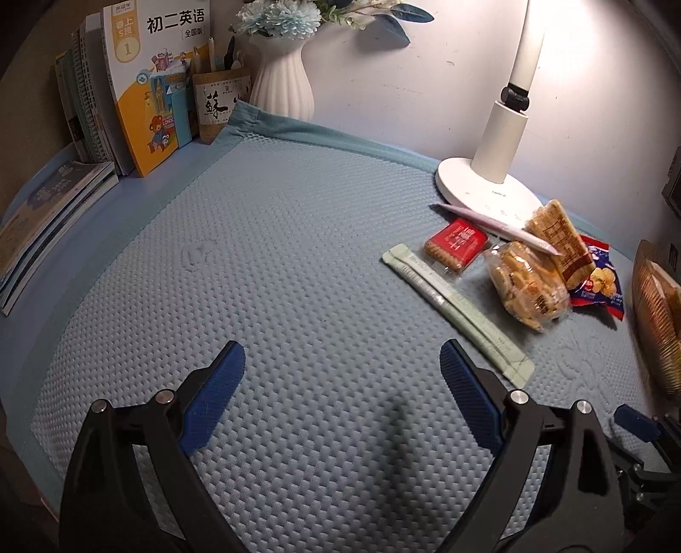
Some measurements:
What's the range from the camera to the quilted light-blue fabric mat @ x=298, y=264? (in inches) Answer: 7.3 inches.
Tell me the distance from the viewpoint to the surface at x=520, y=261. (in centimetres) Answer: 15.1 centimetres.
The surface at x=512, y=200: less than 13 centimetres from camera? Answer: Nope.
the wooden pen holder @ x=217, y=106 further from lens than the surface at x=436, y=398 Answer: Yep.
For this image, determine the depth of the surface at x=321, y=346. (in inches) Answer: 5.8 inches.
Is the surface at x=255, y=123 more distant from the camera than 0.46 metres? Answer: Nope.
